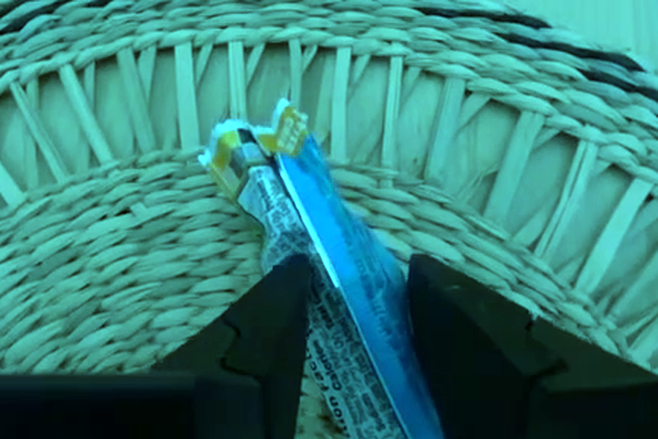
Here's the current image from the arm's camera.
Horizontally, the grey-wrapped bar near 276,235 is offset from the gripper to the left.
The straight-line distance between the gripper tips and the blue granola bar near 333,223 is 1.3 cm.
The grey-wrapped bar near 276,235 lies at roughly 11.1 cm from the camera.
